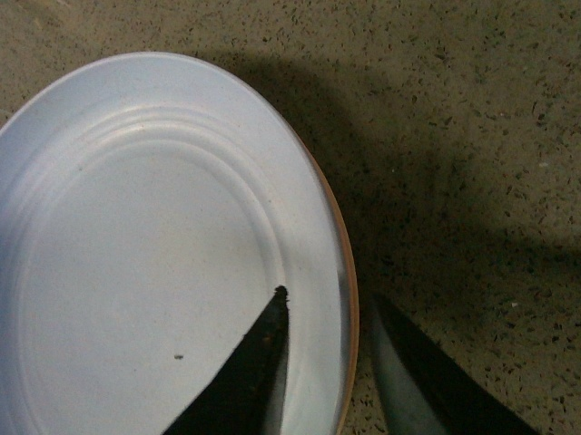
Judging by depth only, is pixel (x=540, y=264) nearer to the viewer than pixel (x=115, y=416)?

Yep

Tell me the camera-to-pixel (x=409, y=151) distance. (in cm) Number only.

15.2

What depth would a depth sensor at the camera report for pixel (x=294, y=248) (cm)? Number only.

14.3

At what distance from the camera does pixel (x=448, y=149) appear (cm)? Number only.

14.7

